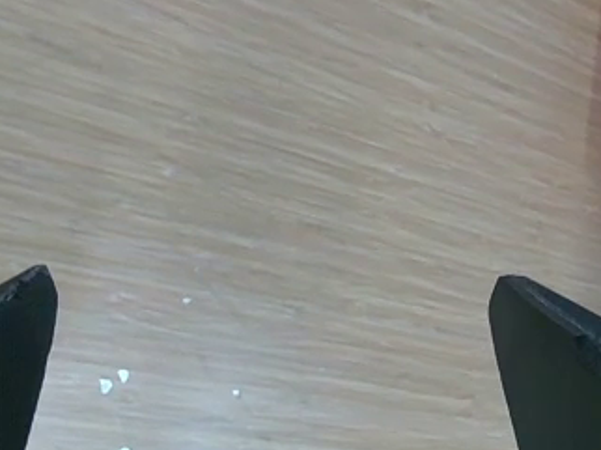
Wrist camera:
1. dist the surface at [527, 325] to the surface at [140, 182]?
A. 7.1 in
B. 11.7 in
B
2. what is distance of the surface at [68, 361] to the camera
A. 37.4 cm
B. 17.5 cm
A
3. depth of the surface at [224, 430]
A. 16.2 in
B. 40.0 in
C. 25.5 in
A
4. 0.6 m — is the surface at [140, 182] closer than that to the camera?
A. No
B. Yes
B
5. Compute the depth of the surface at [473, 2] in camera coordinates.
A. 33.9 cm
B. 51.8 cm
B
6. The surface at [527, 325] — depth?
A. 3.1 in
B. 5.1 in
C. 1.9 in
B
